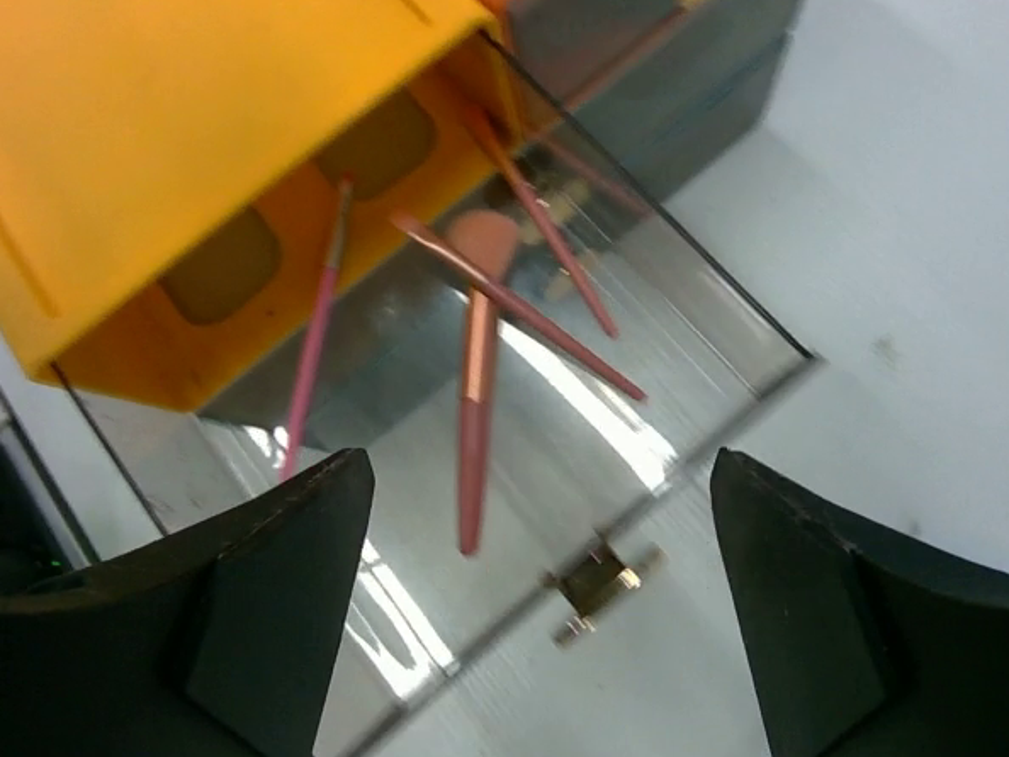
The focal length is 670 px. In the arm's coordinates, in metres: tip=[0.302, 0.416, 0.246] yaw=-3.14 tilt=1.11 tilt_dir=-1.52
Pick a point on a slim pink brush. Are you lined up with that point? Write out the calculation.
Slim pink brush: pixel (326, 291)
Where the gripper would land if lowered straight down: (589, 511)
Error right in the picture ≈ -0.083 m
Error up in the picture ≈ 0.069 m
Picture right, in the arm's axes = (cos(yaw), sin(yaw)) = (cos(-3.14), sin(-3.14)) = (-1.000, -0.002)
Picture up, in the arm's axes = (-sin(yaw), cos(yaw)) = (0.002, -1.000)
Move = error right × picture right + error up × picture up = -0.083 × (-1.000, -0.002) + 0.069 × (0.002, -1.000) = (0.083, -0.069) m
Goal = tip + move = (0.302, 0.416) + (0.083, -0.069) = (0.385, 0.347) m
Distance to move = √(0.083² + (-0.069)²) = 0.108 m
Lined up (within 0.02 m)? 0.108 ≥ 0.02, so no
